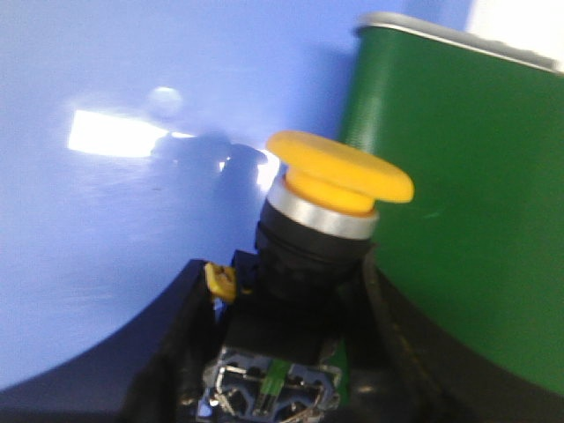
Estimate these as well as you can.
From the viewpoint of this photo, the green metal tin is 16.9 centimetres away.
